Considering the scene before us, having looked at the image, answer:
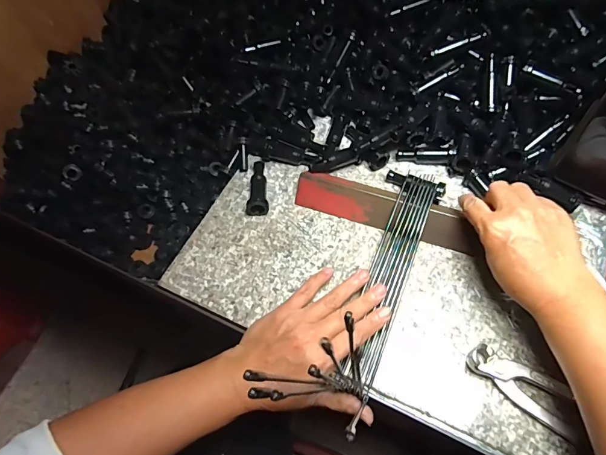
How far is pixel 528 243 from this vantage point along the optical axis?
305mm

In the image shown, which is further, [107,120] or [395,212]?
[107,120]

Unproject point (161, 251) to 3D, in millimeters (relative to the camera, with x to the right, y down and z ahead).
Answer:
(-155, 26, 453)

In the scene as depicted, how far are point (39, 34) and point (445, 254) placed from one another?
1.712ft

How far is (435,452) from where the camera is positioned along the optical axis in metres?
0.778

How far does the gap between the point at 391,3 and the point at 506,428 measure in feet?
1.571

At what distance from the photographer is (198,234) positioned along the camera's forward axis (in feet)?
1.473

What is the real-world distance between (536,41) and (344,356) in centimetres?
39.5

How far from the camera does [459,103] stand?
0.461m

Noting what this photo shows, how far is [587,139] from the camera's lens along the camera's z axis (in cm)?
75.0

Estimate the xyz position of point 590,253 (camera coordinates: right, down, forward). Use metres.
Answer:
(0.300, 0.027, 0.387)

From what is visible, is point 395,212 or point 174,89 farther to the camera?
point 174,89

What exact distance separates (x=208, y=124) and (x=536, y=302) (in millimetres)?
399

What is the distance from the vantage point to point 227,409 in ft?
1.144

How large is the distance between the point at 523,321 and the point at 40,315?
1366mm

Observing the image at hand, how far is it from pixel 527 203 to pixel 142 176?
416 millimetres

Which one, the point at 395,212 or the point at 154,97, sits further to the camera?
the point at 154,97

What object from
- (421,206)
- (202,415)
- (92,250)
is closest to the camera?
(202,415)

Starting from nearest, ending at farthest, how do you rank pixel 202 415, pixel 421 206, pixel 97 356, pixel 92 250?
pixel 202 415, pixel 421 206, pixel 92 250, pixel 97 356

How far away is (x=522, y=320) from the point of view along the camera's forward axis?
36.1 cm

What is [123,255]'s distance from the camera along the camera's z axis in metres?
0.463

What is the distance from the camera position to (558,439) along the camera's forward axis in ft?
1.032

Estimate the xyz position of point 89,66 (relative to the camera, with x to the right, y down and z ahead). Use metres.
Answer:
(-0.262, -0.199, 0.514)
